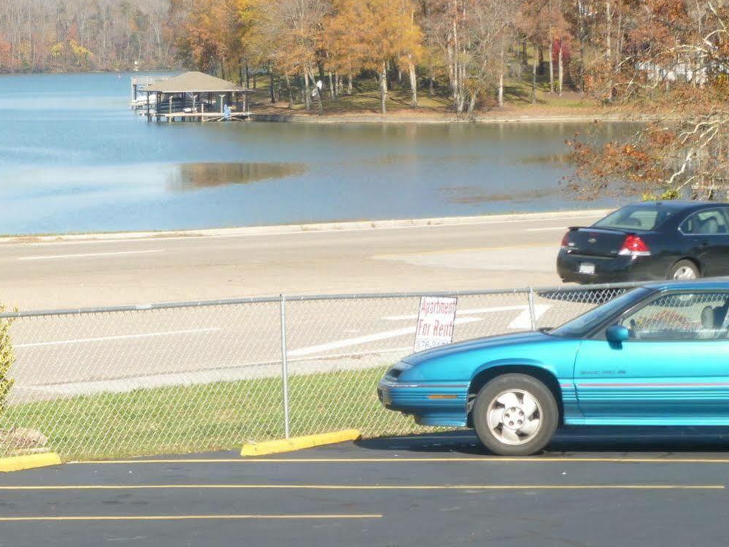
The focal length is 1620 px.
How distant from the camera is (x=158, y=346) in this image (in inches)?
842

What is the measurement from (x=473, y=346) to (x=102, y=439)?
4.03 meters

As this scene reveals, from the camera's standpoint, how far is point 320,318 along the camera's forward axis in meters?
24.1

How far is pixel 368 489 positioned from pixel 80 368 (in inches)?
324

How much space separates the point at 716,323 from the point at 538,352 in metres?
1.55

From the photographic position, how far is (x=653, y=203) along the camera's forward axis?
85.2ft

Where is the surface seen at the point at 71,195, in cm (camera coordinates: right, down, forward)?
(-1437, -382, 7918)

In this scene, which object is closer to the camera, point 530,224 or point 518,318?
point 518,318

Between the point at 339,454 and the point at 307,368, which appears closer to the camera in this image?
the point at 339,454

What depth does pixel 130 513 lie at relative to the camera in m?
12.0

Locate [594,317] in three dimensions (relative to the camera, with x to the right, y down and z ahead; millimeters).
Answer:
(2017, 388, 14317)

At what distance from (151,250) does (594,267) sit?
1077cm

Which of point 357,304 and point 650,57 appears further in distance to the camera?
point 650,57

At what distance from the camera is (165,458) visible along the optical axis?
48.3ft

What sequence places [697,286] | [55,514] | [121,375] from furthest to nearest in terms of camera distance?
[121,375], [697,286], [55,514]

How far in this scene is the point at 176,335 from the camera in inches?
876

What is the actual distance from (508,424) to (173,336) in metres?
8.99

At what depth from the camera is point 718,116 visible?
181 ft

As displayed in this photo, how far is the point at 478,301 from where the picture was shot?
82.1 feet

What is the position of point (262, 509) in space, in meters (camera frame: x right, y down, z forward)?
(-0.76, 1.76, 11.99)

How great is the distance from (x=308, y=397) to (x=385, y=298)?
2366 mm

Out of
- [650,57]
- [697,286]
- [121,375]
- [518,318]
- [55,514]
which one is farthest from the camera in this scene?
[650,57]

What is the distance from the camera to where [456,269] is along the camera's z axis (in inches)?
1140
